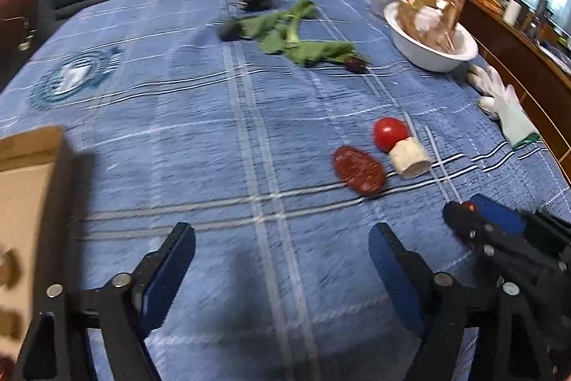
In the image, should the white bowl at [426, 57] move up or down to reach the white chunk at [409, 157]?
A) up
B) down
B)
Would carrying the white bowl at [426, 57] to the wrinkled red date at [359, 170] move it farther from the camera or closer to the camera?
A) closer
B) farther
A)
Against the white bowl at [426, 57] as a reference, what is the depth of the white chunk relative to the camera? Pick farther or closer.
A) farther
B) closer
B)
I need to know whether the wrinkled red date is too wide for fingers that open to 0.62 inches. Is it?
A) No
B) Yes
B)
